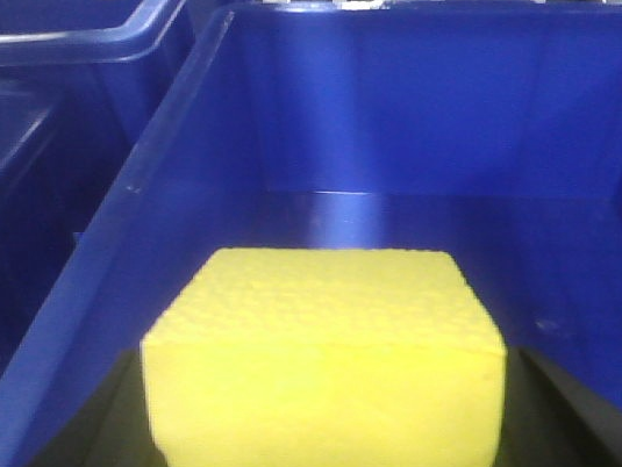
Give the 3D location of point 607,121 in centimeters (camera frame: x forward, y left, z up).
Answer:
(45.7, -23.7, 9.0)

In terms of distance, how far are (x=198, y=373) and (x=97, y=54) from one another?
31.1cm

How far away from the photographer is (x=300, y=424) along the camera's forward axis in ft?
0.273

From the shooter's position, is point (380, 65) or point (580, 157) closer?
point (380, 65)

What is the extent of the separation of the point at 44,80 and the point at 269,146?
0.190 m

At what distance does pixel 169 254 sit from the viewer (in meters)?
0.298

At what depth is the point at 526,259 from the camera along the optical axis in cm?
45.4

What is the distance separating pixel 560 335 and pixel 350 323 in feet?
1.181

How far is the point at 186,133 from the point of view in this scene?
1.070ft

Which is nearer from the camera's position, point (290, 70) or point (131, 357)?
point (131, 357)

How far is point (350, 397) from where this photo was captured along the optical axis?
8.2cm

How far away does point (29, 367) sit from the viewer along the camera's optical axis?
0.199 meters

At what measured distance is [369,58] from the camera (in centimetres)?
44.6

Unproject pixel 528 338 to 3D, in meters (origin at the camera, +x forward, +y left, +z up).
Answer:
(0.396, -0.150, -0.073)

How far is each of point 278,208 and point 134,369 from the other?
1.370 ft

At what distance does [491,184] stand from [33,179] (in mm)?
361

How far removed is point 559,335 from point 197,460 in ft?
1.206

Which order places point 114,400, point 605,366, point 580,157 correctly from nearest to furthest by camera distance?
point 114,400, point 605,366, point 580,157

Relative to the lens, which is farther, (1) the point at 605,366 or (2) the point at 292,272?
(1) the point at 605,366

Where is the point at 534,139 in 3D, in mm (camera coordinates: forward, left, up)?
(475, -185, 78)

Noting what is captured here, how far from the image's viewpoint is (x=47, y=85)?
1.176ft

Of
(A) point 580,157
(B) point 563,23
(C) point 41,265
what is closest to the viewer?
(C) point 41,265

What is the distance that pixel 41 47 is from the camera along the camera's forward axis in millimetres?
347
